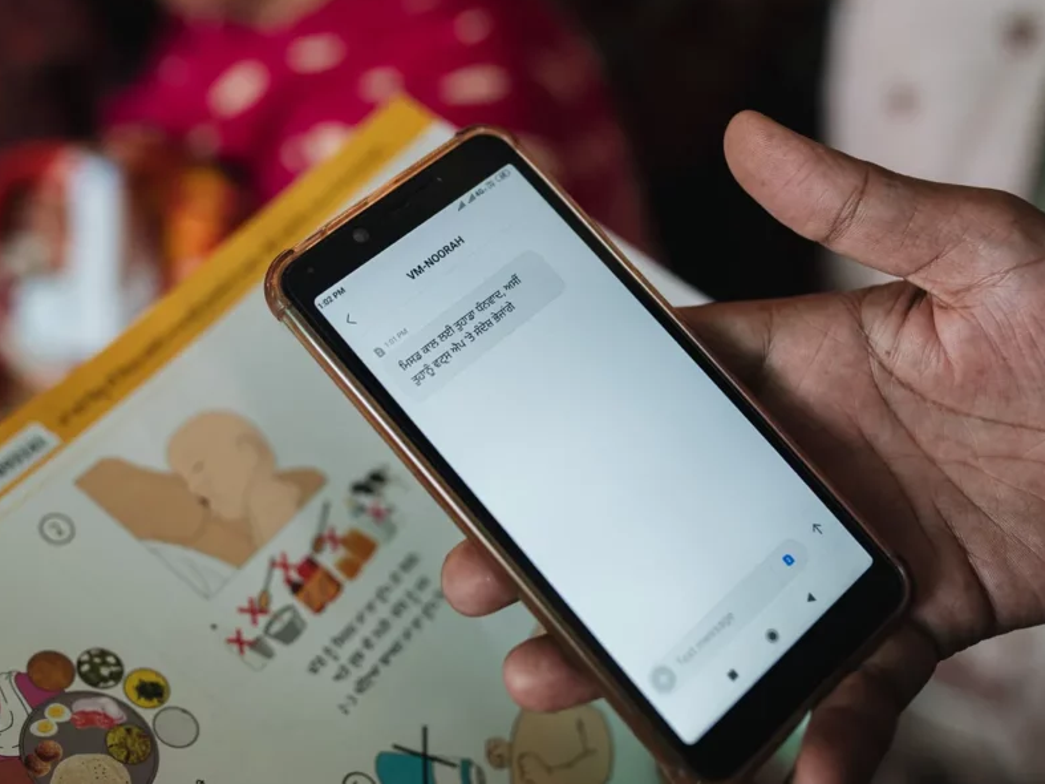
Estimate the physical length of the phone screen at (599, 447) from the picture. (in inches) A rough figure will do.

5

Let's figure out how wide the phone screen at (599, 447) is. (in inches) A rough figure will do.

2

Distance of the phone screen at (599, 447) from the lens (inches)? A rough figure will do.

11

